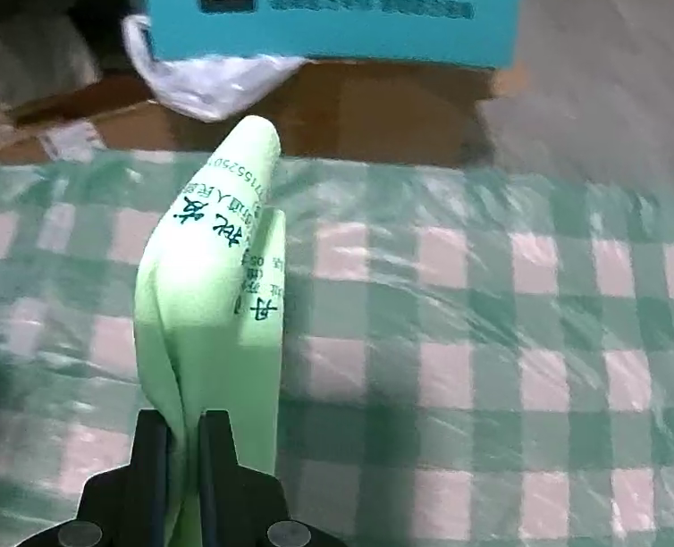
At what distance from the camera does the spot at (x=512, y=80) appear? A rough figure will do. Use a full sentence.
Measured from the camera, the spot at (x=512, y=80) is 0.60 m away.

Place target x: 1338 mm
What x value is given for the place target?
1338 mm

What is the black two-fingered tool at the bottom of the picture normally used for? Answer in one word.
Gripping

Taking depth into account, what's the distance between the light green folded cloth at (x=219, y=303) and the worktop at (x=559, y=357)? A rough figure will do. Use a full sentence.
The segment joining the light green folded cloth at (x=219, y=303) and the worktop at (x=559, y=357) has a length of 0.24 m.

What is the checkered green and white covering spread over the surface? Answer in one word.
Tablecloth

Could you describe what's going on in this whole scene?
A black gripper is holding a folded, pale green piece of material with dark printed characters on it. Beneath it is a green and white checkered surface with a shiny, wrinkled clear layer on top. Behind that are brown cardboard, a white plastic bag and a teal panel at the top edge.

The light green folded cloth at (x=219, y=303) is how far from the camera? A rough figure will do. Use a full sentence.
The camera is separated from the light green folded cloth at (x=219, y=303) by 0.12 m.

